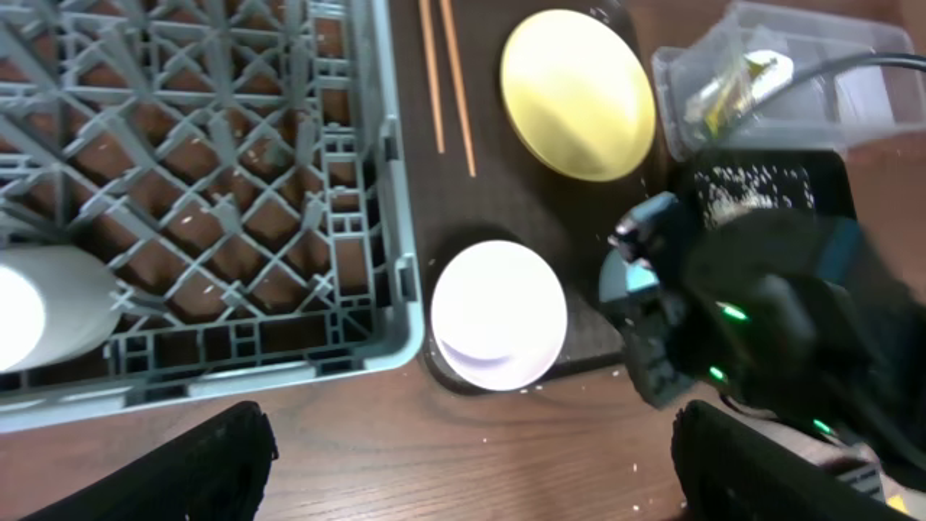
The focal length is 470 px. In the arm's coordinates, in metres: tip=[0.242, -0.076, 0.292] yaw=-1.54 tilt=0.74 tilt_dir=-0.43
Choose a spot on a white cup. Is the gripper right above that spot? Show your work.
White cup: pixel (60, 316)
Spot straight below the gripper: (336, 377)
Error right in the image ~ -0.140 m
Error up in the image ~ 0.031 m
Image right, in the arm's axes = (cos(yaw), sin(yaw)) = (cos(-1.54), sin(-1.54)) = (0.031, -1.000)
Image up, in the arm's axes = (-sin(yaw), cos(yaw)) = (1.000, 0.031)
Move = error right * image right + error up * image up = -0.140 * (0.031, -1.000) + 0.031 * (1.000, 0.031) = (0.027, 0.141) m
Goal = tip + move = (0.242, -0.076) + (0.027, 0.141) = (0.269, 0.065) m
Distance to move = sqrt(0.027**2 + 0.141**2) = 0.144 m
Lined up (within 0.02 m)? 0.144 >= 0.02, so no
